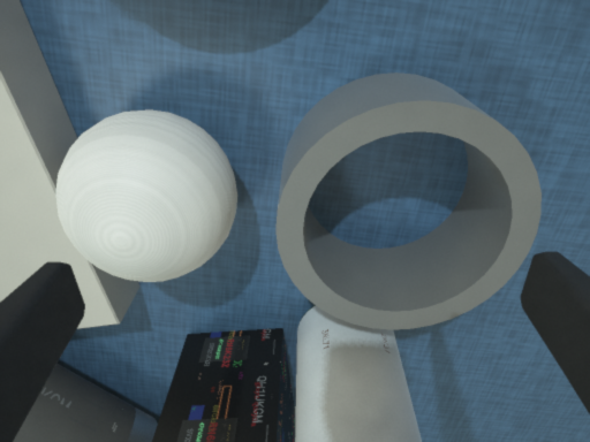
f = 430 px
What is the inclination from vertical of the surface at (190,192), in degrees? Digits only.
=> 40
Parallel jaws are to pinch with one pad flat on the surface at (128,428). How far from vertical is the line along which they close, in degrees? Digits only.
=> 87
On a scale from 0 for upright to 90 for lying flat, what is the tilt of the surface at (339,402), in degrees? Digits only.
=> 0
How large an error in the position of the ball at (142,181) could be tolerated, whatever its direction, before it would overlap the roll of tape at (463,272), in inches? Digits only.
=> 0.7
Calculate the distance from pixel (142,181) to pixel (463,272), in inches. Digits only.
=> 5.1
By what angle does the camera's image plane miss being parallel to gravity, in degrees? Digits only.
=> 61
